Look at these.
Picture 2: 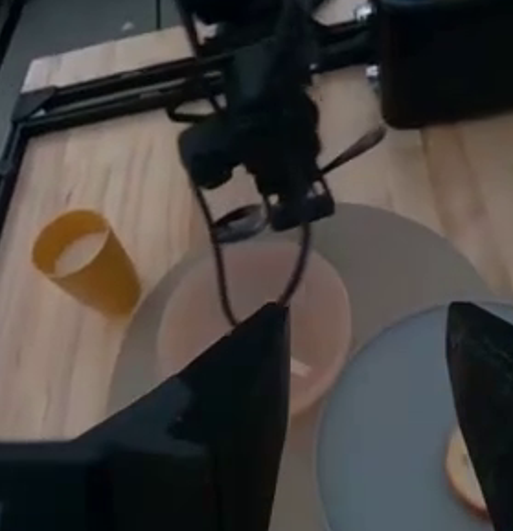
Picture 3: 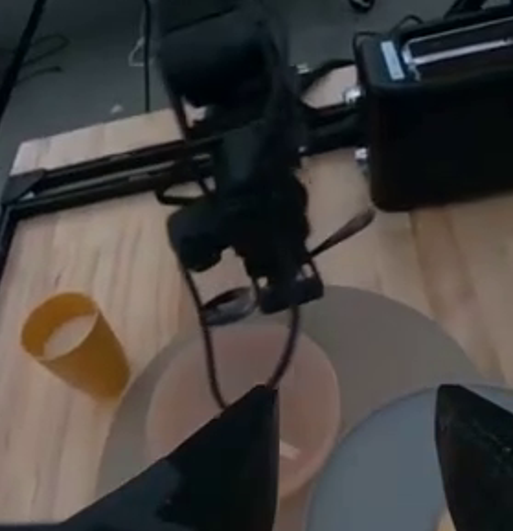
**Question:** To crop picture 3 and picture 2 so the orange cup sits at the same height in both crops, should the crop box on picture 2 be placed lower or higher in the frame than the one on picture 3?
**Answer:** Higher

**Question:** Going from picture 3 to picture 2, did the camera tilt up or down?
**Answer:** Down

